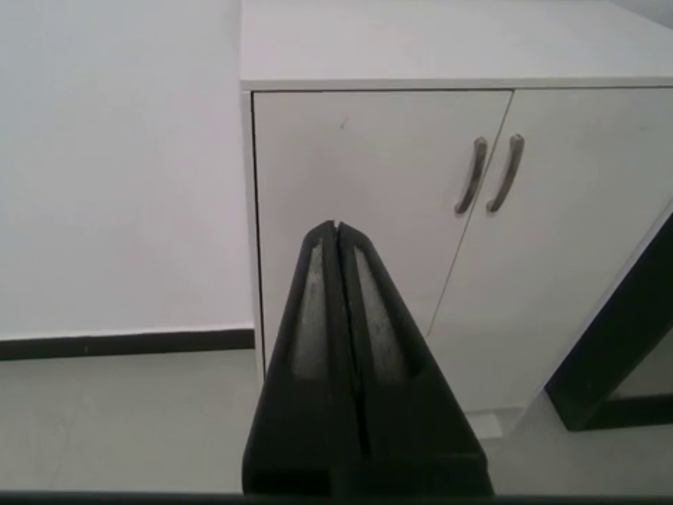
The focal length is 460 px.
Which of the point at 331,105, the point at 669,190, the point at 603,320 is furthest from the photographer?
the point at 603,320

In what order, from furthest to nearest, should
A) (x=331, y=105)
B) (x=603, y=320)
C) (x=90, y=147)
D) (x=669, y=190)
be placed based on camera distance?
(x=603, y=320)
(x=90, y=147)
(x=669, y=190)
(x=331, y=105)

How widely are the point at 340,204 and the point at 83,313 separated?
694mm

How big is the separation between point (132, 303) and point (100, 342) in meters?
0.143

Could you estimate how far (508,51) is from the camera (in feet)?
1.506

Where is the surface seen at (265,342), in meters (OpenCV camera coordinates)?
(-0.093, 0.118, 0.595)

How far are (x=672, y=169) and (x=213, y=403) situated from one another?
0.841 meters

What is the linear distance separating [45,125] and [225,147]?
25.8 cm

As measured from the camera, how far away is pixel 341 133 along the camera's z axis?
0.415 metres

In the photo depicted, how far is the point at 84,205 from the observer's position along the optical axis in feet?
2.396

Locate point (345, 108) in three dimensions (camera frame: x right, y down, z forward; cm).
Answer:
(0.7, -12.4, 40.0)

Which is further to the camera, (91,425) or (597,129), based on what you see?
(91,425)

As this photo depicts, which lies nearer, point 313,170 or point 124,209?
point 313,170

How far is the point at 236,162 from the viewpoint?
0.714 meters

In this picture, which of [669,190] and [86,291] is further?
[86,291]

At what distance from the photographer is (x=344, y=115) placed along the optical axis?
40.4 centimetres

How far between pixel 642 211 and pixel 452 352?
306 mm

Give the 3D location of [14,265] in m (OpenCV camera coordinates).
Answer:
(-0.586, 0.024, 0.790)

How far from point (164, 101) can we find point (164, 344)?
55.3 centimetres

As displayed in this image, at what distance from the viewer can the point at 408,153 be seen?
445mm

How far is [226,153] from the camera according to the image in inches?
27.84

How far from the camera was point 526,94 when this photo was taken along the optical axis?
0.428m

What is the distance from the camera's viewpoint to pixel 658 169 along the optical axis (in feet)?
1.700
